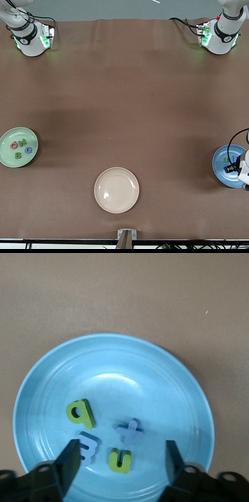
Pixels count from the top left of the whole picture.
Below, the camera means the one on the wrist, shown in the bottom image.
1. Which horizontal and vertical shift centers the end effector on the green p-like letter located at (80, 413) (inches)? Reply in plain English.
For the TCP to aim directly at the green p-like letter located at (80, 413), the required in-plane correction is 1.9 inches left and 0.9 inches up.
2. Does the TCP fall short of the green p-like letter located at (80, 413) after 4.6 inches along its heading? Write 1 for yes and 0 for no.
0
